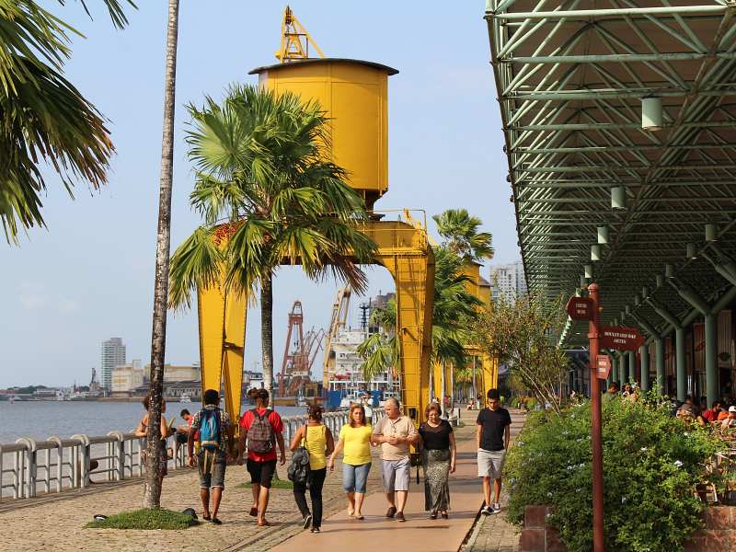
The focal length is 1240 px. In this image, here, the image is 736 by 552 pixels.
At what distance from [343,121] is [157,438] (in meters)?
15.5

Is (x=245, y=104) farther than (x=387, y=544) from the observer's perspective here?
Yes

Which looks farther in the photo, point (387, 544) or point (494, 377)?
point (494, 377)

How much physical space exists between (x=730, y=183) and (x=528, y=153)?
212 inches

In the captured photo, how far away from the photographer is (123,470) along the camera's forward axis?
2533 cm

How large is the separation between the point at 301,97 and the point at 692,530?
2045cm

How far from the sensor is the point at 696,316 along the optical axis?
50.4 meters

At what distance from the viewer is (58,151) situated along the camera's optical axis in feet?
27.0

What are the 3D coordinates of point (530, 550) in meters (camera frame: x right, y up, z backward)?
(1.64, -2.78, -12.59)

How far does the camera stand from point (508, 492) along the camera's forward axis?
13.7 m

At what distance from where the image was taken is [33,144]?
8188 mm

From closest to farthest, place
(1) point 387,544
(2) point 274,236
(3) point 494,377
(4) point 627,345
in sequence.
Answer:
(4) point 627,345
(1) point 387,544
(2) point 274,236
(3) point 494,377

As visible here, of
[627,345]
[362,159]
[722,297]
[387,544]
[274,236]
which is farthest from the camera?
[722,297]

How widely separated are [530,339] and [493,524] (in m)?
24.6

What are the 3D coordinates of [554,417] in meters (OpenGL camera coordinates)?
(2.44, -1.85, -16.28)

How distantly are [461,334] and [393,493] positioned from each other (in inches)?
1385

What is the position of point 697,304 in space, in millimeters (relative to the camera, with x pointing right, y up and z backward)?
(11081, -943, -41750)

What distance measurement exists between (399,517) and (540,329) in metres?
24.7

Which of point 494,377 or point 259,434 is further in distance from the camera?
point 494,377

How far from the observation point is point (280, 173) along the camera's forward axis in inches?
882

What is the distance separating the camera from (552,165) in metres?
25.8

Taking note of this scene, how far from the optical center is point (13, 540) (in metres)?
14.6

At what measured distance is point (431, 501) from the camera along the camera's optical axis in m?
16.9
